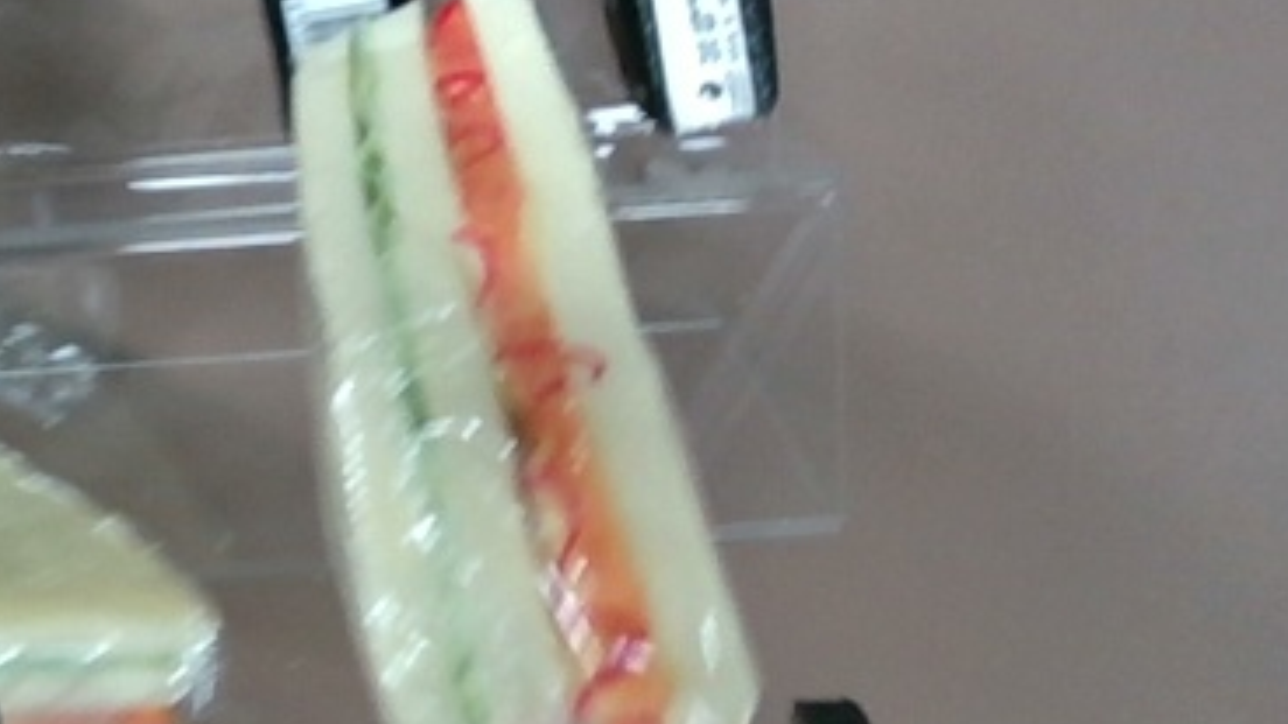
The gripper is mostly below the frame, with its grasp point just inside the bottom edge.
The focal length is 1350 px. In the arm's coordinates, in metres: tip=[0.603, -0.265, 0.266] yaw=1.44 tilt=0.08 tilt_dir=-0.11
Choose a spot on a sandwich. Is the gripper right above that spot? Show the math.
Sandwich: pixel (498, 428)
Going straight down, the gripper lands at: (429, 554)
Error right in the image: about 0.011 m
Error up in the image: about 0.015 m
Image right, in the arm's axes = (cos(yaw), sin(yaw)) = (cos(1.44), sin(1.44)) = (0.130, 0.991)
Image up, in the arm's axes = (-sin(yaw), cos(yaw)) = (-0.991, 0.130)
Move = error right * image right + error up * image up = 0.011 * (0.130, 0.991) + 0.015 * (-0.991, 0.130) = (-0.013, 0.013) m
New position = tip + move = (0.603, -0.265) + (-0.013, 0.013) = (0.590, -0.252) m
Length of the move = sqrt((-0.013)^2 + 0.013^2) = 0.018 m
Lined up (within 0.02 m)? 0.018 < 0.02, so yes
